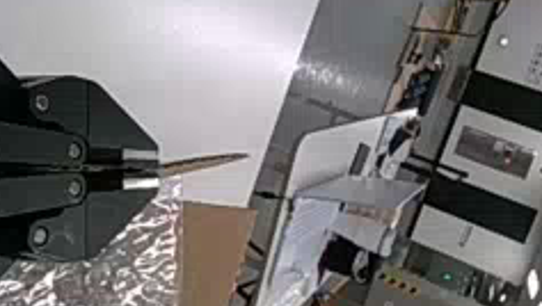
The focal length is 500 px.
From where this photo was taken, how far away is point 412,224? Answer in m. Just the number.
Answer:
9.69
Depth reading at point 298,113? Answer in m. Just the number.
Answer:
2.88
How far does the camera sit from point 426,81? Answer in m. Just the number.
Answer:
5.32
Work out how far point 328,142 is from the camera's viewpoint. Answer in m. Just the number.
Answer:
1.19
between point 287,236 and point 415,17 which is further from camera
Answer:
point 415,17
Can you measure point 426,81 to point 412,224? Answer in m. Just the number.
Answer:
5.06
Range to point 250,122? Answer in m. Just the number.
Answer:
0.58
